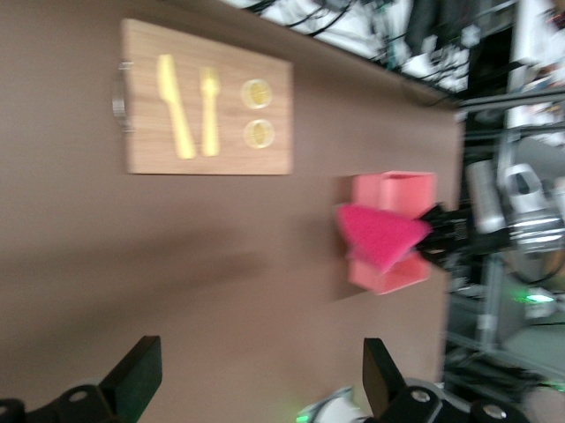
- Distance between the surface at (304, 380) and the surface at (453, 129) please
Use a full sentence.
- The Euclidean distance from the surface at (304, 380) to the surface at (453, 129) measures 39.0 inches.
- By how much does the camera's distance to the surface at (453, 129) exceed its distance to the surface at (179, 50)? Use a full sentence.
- Relative to the camera, the surface at (453, 129) is deeper than the surface at (179, 50) by 25.9 inches.
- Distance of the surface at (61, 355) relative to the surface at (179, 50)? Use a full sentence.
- From the surface at (179, 50) to the surface at (61, 355) it is 20.8 inches.
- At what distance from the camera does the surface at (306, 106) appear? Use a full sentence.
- Seen from the camera, the surface at (306, 106) lies at a depth of 30.6 inches.
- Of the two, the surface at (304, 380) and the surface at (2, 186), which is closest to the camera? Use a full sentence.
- Of the two, the surface at (304, 380) and the surface at (2, 186), the one nearest the camera is the surface at (2, 186).
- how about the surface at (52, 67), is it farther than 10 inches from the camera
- Yes
